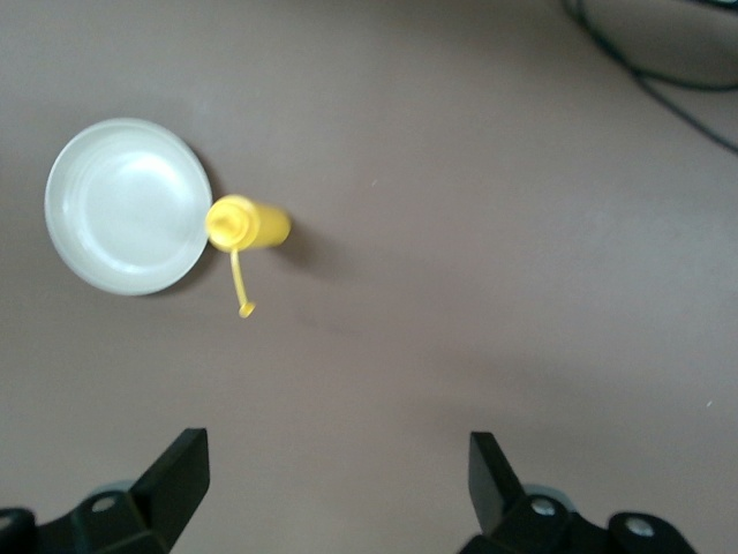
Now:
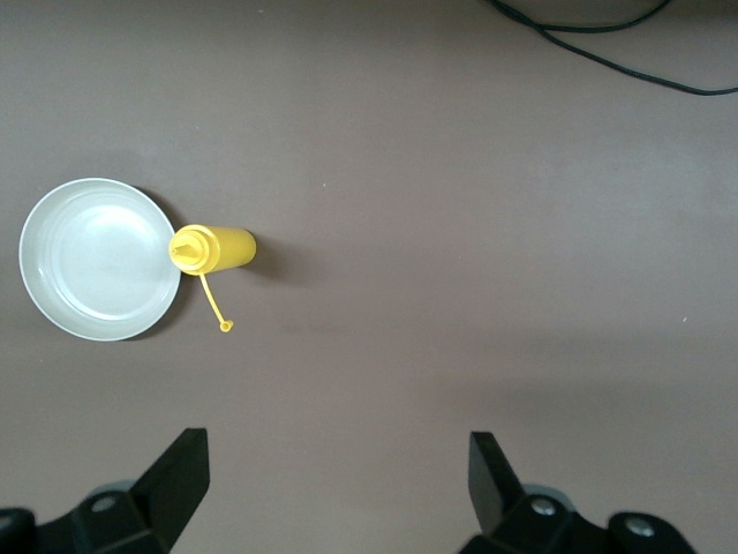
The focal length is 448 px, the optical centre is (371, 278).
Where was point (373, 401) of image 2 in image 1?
[372, 413]
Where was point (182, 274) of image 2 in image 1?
[210, 242]
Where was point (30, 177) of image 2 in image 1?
[75, 106]
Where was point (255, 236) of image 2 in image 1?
[291, 219]
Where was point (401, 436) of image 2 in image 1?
[392, 455]
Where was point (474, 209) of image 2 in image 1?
[521, 243]
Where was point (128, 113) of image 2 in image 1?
[190, 63]
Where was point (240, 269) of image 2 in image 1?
[269, 250]
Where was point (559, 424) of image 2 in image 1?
[555, 479]
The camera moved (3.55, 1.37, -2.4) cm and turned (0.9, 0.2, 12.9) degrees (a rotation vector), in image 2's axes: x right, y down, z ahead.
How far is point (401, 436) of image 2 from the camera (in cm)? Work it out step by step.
Match in image 1: (392, 455)
Lens distortion: small
Without the rotation = (392, 455) rotated by (-0.9, -0.2, -12.9) degrees = (431, 454)
Shift in x = 431 - 401 = 30 px
Pixels from centre = 431 - 371 = 60 px
Depth = (focal length * move right - pixels from centre * move ahead) / shift = (448 * 3.55 - 60 * (-2.4)) / 30 = (1590.4 - (-144)) / 30 = 1734.4 / 30 = 57.8 cm
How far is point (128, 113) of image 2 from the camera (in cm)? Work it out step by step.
Match in image 1: (190, 63)
Lens distortion: small
Without the rotation = (190, 63) rotated by (-0.9, -0.2, -12.9) degrees = (147, 117)
Shift in x = 147 - 128 = 19 px
Pixels from centre = 147 - 371 = -224 px
Depth = (focal length * move right - pixels from centre * move ahead) / shift = (448 * 3.55 - (-224) * (-2.4)) / 19 = (1590.4 - 537.6) / 19 = 1052.8 / 19 = 55.4 cm
